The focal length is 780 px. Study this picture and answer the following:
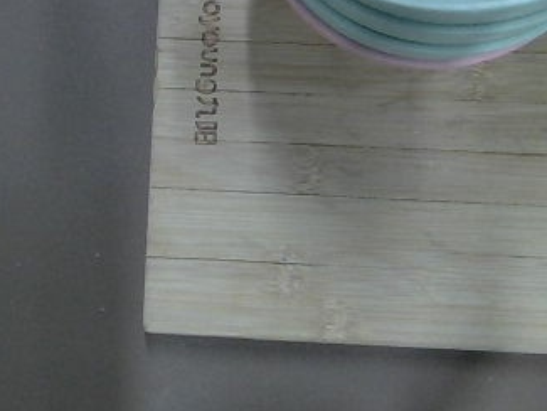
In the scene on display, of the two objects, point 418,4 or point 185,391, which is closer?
point 418,4

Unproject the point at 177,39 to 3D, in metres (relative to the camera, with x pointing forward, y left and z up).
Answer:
(0.344, 0.043, 0.075)

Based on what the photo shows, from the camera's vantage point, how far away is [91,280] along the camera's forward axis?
13.84 inches

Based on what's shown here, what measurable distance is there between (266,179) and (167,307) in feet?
0.236

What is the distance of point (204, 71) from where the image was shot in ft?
1.133

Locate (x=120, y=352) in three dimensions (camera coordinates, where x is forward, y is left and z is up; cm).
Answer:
(35.3, 7.0, -6.7)

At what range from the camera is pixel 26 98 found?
13.77 inches

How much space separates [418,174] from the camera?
354 millimetres

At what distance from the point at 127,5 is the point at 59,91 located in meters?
0.051

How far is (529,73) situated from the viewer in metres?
0.359

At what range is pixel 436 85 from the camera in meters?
0.355

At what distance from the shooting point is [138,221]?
353mm

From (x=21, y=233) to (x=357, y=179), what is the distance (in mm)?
155

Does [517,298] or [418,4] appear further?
[517,298]

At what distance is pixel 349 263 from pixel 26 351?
15.2cm

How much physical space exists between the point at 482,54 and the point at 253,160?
109 millimetres

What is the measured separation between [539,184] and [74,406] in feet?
0.753

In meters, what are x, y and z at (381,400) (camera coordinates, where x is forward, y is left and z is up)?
(0.361, -0.047, -0.087)

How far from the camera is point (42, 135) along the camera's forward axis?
35.0cm

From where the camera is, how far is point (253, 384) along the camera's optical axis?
0.357 metres
